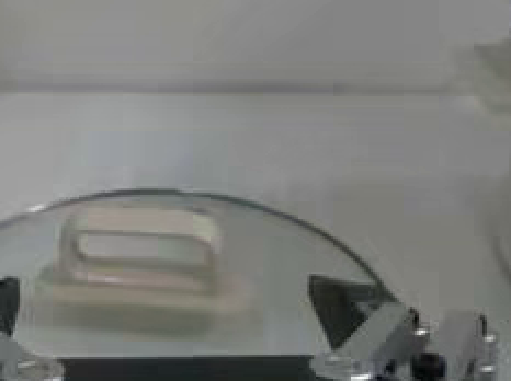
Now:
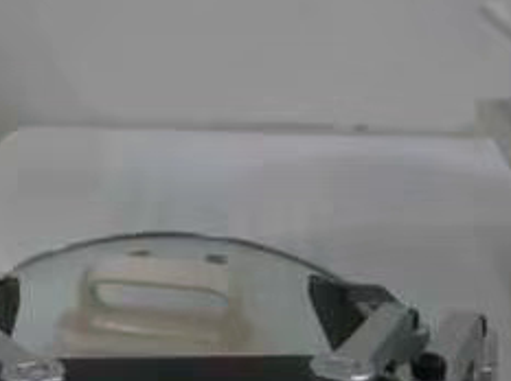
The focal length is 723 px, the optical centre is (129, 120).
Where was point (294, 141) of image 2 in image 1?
[273, 101]
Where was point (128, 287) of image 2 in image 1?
[110, 237]
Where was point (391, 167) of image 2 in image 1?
[369, 124]
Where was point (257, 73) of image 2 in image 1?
[235, 33]
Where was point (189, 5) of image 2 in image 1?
out of view
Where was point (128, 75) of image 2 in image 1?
[106, 38]
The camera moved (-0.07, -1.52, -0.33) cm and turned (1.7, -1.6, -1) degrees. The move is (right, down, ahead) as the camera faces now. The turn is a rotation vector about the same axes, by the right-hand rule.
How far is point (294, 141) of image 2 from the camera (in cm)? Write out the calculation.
In image 1: (273, 101)
Lens distortion: small
With the camera's turn undone = (273, 101) rotated by (-1.7, 1.6, 1) degrees = (294, 125)
Parallax in y = 125 - 141 = -16 px
Pixels from centre = 125 - 120 = 5 px
Depth = (focal length × move down - pixels from centre × move ahead) / parallax = (723 × (-1.52) - 5 × (-0.33)) / (-16) = (-1098.96 - (-1.65)) / (-16) = -1097.31 / (-16) = 68.6 cm
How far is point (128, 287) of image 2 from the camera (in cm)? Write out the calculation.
In image 1: (110, 237)
Lens distortion: small
With the camera's turn undone = (110, 237) rotated by (-1.7, 1.6, 1) degrees = (128, 259)
Parallax in y = 259 - 287 = -28 px
Pixels from centre = 259 - 120 = 139 px
Depth = (focal length × move down - pixels from centre × move ahead) / parallax = (723 × (-1.52) - 139 × (-0.33)) / (-28) = (-1098.96 - (-45.87)) / (-28) = -1053.09 / (-28) = 37.6 cm
